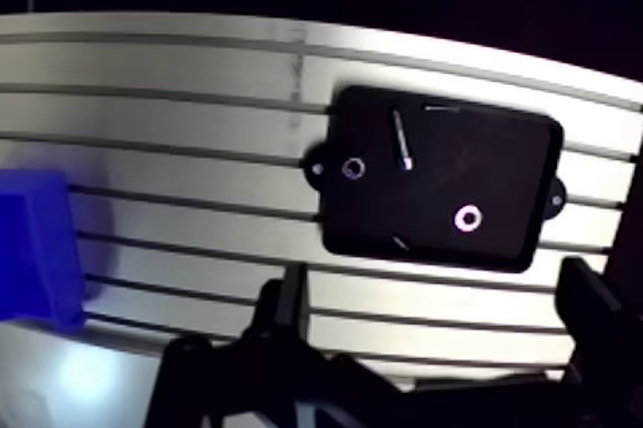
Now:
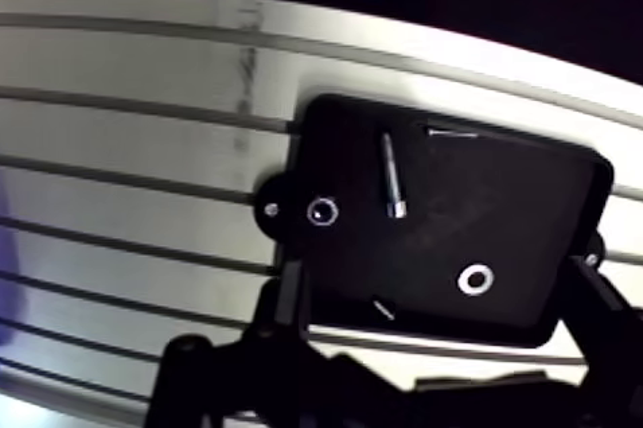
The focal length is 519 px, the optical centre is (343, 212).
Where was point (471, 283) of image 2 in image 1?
[465, 221]
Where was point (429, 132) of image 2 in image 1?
[426, 108]
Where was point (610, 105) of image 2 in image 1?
[559, 83]
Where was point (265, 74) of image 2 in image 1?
[310, 73]
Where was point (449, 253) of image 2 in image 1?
[447, 197]
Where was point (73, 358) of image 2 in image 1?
[154, 304]
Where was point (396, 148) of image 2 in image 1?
[403, 120]
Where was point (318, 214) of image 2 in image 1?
[350, 170]
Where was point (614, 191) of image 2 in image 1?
[567, 147]
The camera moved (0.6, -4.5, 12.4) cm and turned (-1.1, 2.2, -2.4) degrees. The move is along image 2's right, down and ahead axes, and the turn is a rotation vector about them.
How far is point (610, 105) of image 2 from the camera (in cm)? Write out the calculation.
In image 1: (559, 83)
Lens distortion: too large to triangulate
Depth: about 29.9 cm
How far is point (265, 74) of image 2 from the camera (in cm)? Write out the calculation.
In image 1: (310, 73)
Lens distortion: small
Corrected for the turn = (310, 73) rotated by (1.1, -2.2, 2.4) degrees = (296, 60)
Disparity in x = 296 - 265 = 31 px
Pixels from centre = 296 - 343 = -47 px
Depth = (focal length * move right - pixels from centre * move ahead) / disparity = (519 * 0.6 - (-47) * 12.4) / 31 = (311.4 - (-582.8)) / 31 = 894.2 / 31 = 28.8 cm
